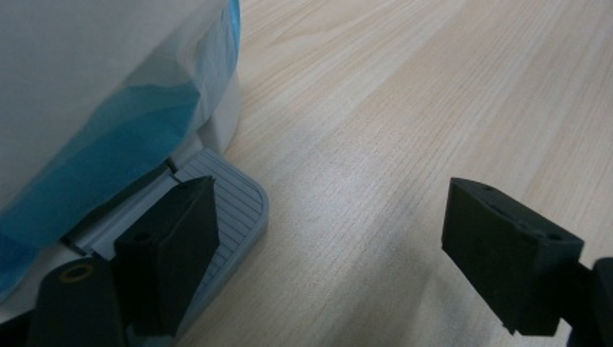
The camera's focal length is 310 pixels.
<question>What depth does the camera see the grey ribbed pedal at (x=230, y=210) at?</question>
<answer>114 mm.</answer>
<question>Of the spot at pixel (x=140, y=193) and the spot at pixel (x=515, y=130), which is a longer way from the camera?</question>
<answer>The spot at pixel (x=515, y=130).</answer>
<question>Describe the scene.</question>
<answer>Two black gripper fingers are open above a pale wood-grain surface. At the left is a white object with a grey ribbed piece sticking out at its base, partly covered by a white and blue sheet or bag. The rest of the surface is empty.</answer>
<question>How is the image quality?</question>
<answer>Slightly soft and grainy, evenly lit</answer>
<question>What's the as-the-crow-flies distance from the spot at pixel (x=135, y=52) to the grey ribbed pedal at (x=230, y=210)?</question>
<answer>76 mm.</answer>
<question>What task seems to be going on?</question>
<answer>Unclear; perhaps approaching a pedal bin</answer>
